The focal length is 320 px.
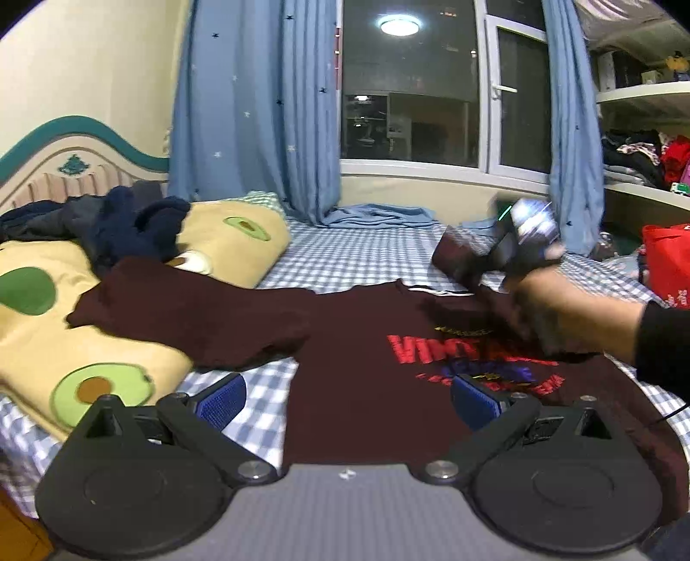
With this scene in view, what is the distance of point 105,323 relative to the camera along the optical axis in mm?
348

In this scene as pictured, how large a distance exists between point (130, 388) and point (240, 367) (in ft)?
0.550

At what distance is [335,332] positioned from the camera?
20.07 inches

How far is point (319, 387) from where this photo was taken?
0.384 meters

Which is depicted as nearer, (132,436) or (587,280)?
(132,436)

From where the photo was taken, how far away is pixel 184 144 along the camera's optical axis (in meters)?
1.409

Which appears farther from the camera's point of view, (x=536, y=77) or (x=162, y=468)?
(x=536, y=77)

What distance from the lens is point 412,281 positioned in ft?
2.573

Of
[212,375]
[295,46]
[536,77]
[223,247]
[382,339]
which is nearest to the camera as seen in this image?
[212,375]

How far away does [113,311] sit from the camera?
1.177 ft

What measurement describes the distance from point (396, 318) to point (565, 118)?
1419mm

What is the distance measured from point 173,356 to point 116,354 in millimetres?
83

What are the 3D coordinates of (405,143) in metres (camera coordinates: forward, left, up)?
(1.545, -0.296, 0.835)

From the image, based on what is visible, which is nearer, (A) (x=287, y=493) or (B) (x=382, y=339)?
(A) (x=287, y=493)

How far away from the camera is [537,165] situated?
4.744ft

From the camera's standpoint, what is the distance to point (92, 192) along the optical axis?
0.890 meters

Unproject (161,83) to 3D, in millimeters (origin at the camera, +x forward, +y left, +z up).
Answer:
(1172, 995, 1144)

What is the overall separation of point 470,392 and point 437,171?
5.220ft

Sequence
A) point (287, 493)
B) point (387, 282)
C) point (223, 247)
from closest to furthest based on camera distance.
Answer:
point (287, 493)
point (223, 247)
point (387, 282)

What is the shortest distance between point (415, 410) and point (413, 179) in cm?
139.3

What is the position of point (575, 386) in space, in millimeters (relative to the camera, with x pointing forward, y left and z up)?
(377, -337, -130)

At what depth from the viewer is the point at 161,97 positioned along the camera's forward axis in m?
1.212

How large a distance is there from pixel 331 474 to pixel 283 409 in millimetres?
337
